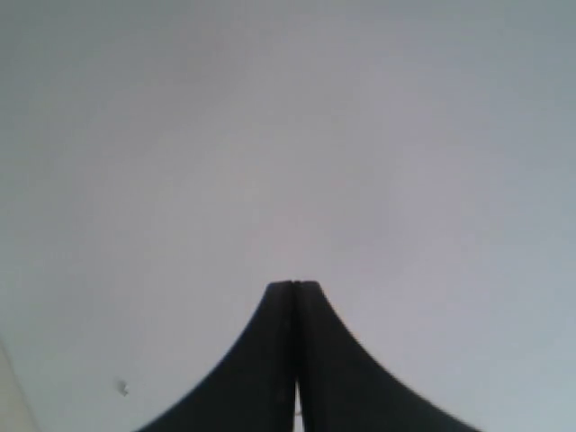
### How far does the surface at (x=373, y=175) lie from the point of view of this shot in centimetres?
61.9 cm.

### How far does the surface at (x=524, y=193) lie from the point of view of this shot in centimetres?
64.6 cm.

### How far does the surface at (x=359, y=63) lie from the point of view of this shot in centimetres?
58.4 cm.

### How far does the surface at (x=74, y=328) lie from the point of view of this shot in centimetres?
62.2 cm.

